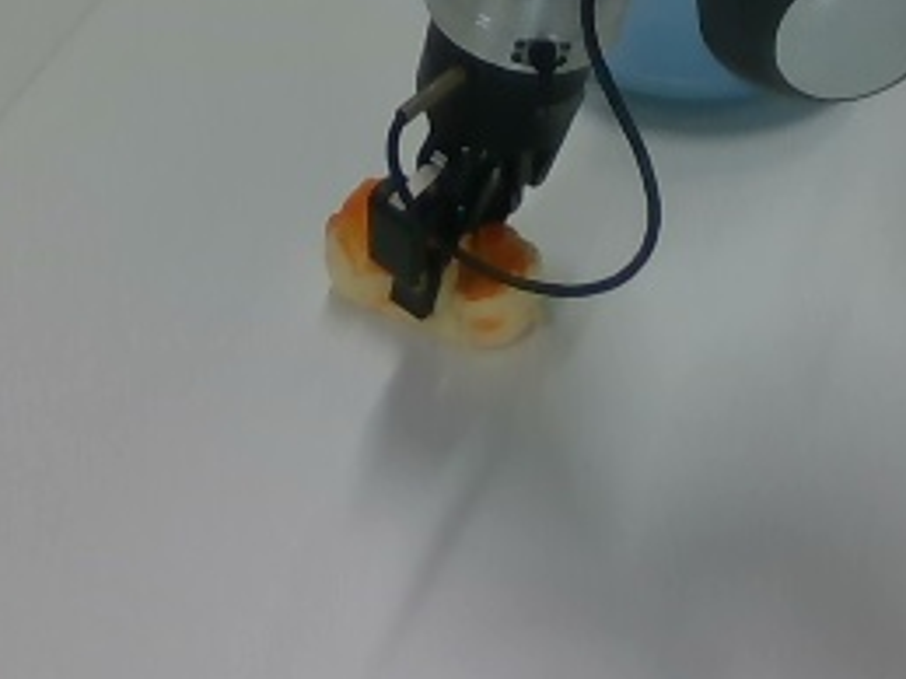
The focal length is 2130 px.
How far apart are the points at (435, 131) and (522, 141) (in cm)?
4.0
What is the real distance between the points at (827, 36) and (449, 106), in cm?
20.3
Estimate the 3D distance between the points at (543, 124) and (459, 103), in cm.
3.8
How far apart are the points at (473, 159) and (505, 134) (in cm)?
3.1
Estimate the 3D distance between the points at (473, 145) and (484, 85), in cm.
3.5
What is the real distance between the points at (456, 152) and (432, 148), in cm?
1.3
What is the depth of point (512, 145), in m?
0.930
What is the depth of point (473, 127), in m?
0.925
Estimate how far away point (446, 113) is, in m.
0.929
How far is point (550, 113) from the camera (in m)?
0.923
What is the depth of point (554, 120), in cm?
92.9
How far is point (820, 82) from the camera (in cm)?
79.2
